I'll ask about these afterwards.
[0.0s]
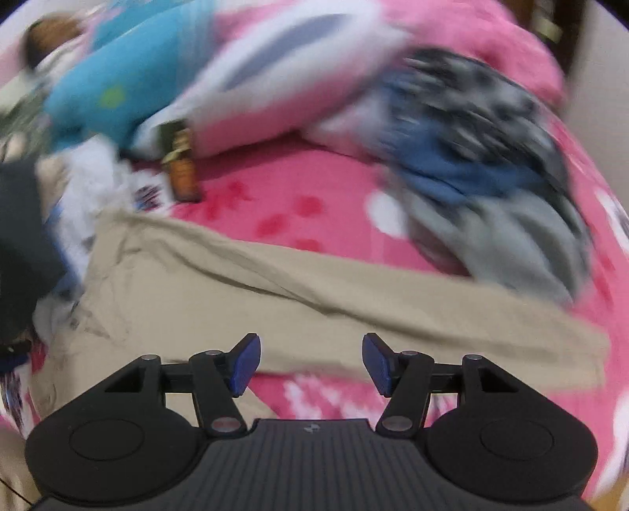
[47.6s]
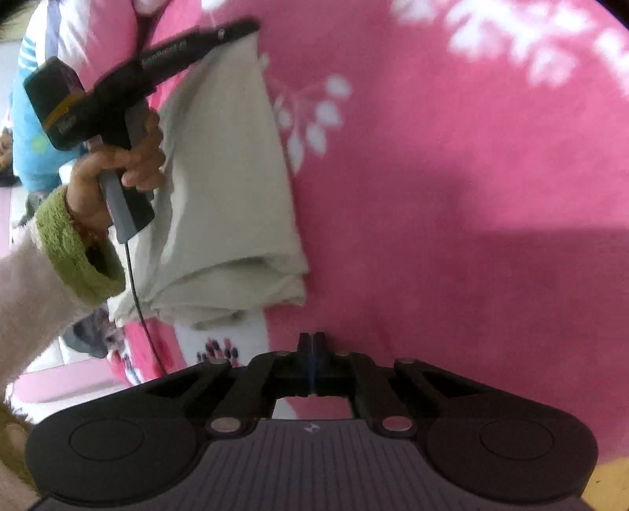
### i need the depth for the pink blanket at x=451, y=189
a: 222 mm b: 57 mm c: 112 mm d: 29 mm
c

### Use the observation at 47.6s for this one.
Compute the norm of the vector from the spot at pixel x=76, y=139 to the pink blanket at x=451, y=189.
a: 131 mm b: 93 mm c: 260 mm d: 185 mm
c

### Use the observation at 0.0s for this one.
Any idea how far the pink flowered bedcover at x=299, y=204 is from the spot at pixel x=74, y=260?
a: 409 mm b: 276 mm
a

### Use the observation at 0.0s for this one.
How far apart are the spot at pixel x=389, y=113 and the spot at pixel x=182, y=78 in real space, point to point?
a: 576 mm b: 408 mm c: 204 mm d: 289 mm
b

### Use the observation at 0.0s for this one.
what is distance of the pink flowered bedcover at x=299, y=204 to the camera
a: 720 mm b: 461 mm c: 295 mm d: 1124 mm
b

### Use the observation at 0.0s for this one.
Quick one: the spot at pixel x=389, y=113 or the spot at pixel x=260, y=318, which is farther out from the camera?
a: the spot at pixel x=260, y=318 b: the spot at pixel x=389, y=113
b

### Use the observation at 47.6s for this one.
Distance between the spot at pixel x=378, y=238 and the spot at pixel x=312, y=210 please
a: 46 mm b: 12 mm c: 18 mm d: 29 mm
a

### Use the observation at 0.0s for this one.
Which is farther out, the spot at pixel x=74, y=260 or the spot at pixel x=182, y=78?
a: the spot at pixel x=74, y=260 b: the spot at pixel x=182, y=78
b

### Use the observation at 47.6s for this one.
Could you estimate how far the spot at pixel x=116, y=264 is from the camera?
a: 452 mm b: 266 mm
b

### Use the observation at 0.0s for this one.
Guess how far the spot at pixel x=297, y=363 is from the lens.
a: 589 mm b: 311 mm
b

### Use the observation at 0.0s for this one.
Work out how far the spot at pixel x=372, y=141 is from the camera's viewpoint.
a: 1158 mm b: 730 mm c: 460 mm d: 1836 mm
c

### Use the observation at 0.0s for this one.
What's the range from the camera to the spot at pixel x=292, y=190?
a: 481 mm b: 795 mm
a

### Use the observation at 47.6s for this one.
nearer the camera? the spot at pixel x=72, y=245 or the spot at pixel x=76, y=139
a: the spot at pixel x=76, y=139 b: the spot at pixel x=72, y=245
a

